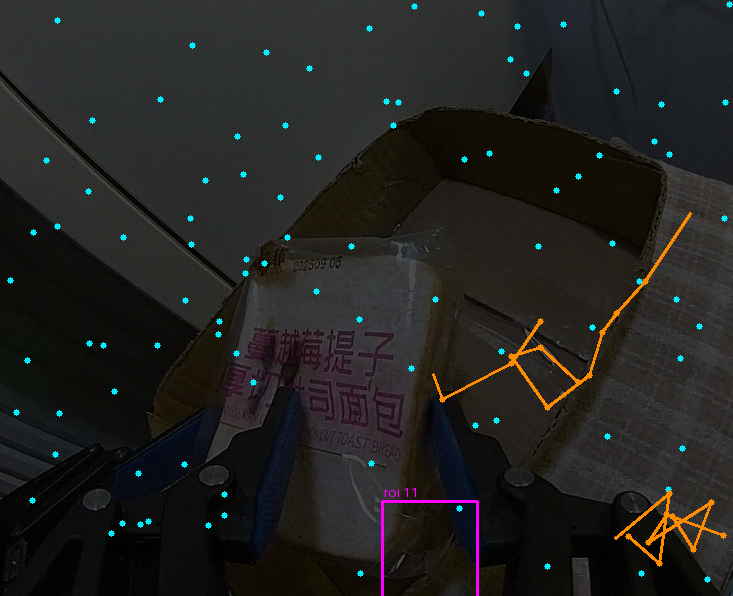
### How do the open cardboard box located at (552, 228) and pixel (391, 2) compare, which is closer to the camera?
The open cardboard box located at (552, 228).

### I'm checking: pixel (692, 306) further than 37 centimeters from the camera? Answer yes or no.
No.

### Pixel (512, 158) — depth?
21.7 centimeters.

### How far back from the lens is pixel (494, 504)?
6.9 centimeters.

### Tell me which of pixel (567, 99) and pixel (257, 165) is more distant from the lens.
Pixel (567, 99).

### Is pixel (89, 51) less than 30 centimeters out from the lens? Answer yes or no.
Yes.

